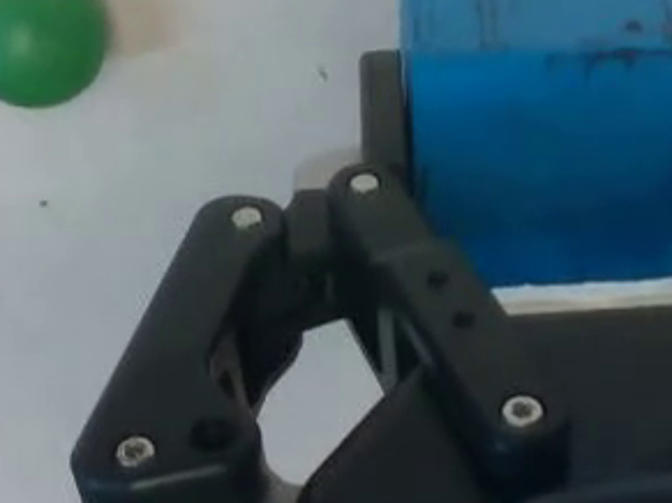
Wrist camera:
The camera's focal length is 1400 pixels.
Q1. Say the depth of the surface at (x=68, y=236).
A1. Around 49.7 centimeters.

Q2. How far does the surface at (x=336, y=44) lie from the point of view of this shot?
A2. Looks like 43.4 centimeters.

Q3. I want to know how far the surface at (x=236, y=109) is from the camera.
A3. About 45.4 centimeters from the camera.

